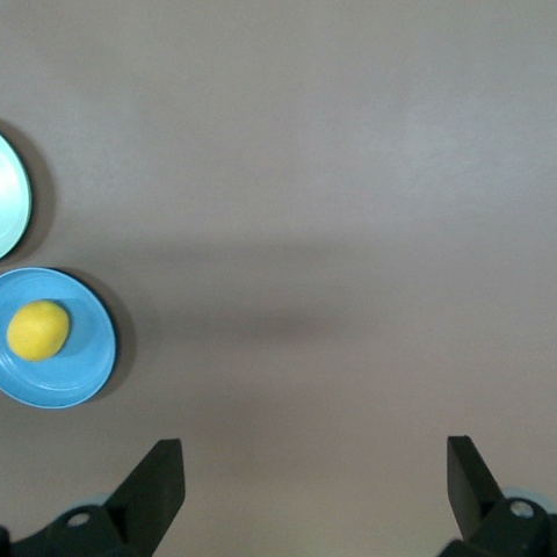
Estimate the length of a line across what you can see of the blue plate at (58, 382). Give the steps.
Real span ≈ 20.0 cm
Edge pixels: (44, 268), (44, 407)
Apparent span = 407 − 268 = 139 px
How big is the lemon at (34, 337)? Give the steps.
Real span ≈ 8.1 cm
Edge pixels: (23, 359), (52, 302)
Apparent span = √((52 − 23)² + (359 − 302)²) = 64 px
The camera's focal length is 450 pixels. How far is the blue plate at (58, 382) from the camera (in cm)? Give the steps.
Distance = focal length × real span ÷ apparent span = 450 × 20.0 ÷ 139 = 64.7 cm
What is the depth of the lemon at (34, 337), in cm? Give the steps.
Distance = focal length × real span ÷ apparent span = 450 × 8.1 ÷ 64 = 57.0 cm
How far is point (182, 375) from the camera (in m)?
0.626
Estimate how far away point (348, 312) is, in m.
0.594
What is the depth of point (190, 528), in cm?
67.6
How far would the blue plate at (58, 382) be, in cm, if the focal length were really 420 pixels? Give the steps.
Distance = focal length × real span ÷ apparent span = 420 × 20.0 ÷ 139 = 60.4 cm
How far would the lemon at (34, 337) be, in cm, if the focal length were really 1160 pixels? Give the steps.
Distance = focal length × real span ÷ apparent span = 1160 × 8.1 ÷ 64 = 146.8 cm
